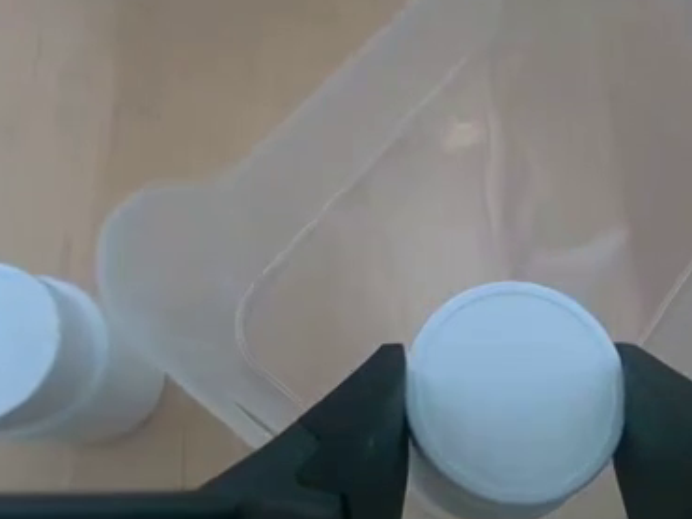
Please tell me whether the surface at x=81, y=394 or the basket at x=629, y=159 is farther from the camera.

The basket at x=629, y=159, I'd say.

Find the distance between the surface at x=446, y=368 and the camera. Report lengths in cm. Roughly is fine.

Estimated at 9 centimeters.

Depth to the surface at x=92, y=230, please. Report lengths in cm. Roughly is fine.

22 centimeters or so.

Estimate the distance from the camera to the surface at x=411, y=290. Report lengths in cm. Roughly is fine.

It's 21 centimeters away.

